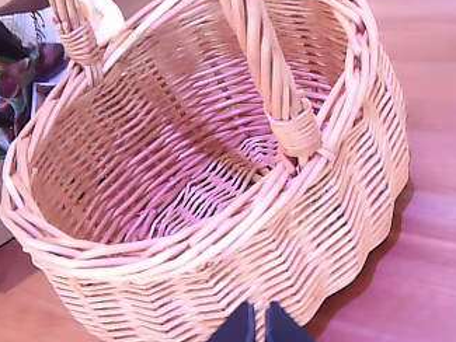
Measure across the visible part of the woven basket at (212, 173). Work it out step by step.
Physical span ≈ 20.0 cm
Opposite edges: (42, 104), (404, 114)
Span in pixels = sqrt((404 - 42)^2 + (114 - 104)^2) = 362 px
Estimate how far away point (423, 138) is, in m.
0.404
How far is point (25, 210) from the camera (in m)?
0.307
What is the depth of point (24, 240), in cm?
29.5
